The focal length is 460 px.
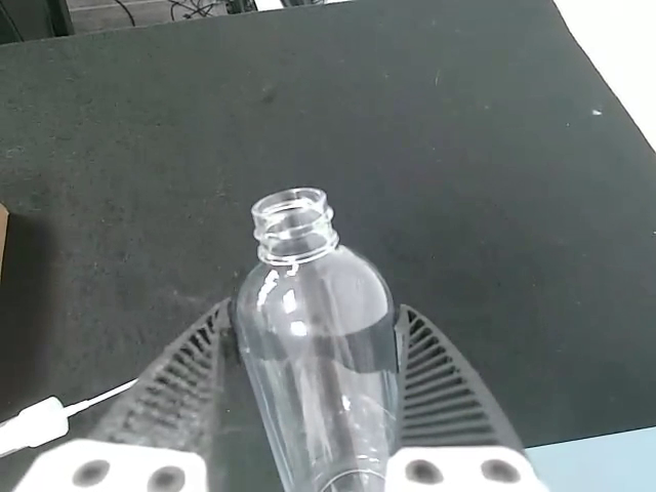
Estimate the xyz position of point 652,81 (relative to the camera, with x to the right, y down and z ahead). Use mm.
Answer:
(292, -142, 410)

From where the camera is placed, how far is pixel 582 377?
0.309 m

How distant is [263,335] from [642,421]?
0.303 meters

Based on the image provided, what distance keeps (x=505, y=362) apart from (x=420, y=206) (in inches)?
4.84

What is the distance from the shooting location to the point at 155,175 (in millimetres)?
345

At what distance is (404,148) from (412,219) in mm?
62

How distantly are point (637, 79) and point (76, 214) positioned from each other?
0.473 m

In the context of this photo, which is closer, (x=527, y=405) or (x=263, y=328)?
(x=263, y=328)

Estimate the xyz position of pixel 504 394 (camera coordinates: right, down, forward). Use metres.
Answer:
(0.118, 0.098, 0.303)

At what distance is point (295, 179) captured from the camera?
1.149 feet

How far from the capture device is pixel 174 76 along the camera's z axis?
0.380 meters

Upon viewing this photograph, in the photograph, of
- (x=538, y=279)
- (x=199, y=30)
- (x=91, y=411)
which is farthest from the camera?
(x=199, y=30)

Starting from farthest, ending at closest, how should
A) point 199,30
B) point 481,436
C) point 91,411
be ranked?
1. point 199,30
2. point 91,411
3. point 481,436

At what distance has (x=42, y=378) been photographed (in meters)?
0.288

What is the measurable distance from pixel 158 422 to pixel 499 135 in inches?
13.99

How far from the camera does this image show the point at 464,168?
36.2cm

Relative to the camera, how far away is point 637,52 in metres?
0.421

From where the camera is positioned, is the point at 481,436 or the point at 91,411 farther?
the point at 91,411

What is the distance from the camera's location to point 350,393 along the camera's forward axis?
4.71 inches

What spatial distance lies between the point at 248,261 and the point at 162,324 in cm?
6.9

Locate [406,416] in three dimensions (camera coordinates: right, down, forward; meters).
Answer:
(0.017, 0.034, 0.092)

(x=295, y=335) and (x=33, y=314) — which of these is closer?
(x=295, y=335)

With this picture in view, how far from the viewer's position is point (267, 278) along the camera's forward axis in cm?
11.7
